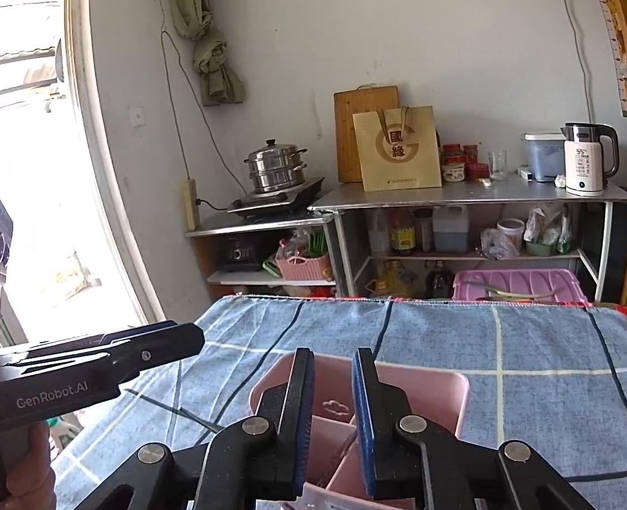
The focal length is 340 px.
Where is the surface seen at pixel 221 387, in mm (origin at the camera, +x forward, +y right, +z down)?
(442, -132, 184)

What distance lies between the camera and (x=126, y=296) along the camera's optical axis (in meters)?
1.399

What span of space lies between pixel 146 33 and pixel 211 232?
1.023 metres

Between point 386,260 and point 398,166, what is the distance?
1.619ft

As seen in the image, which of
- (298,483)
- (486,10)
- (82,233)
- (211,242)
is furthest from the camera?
(82,233)

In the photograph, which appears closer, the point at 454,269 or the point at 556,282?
the point at 556,282

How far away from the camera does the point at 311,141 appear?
162.7cm

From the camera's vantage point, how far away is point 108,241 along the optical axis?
1.284m

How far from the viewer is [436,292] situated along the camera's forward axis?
153.0cm

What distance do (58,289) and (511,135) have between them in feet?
14.241

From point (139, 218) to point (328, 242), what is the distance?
800 millimetres

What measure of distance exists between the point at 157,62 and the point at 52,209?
2.882 m

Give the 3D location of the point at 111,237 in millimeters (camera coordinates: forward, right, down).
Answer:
(1266, -861, -86)

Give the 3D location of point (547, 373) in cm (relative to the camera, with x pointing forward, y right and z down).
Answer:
(32.4, 28.3, 14.1)

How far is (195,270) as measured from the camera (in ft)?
5.152

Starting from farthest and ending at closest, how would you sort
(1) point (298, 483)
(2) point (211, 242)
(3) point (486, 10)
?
(2) point (211, 242), (3) point (486, 10), (1) point (298, 483)

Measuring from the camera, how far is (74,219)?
311.7 cm

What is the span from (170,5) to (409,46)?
1.191 metres

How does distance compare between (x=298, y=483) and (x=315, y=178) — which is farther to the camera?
(x=315, y=178)

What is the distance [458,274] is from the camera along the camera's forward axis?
4.501ft

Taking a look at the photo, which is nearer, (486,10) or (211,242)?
(486,10)

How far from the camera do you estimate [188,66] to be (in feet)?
4.755

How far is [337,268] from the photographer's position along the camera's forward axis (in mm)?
1318
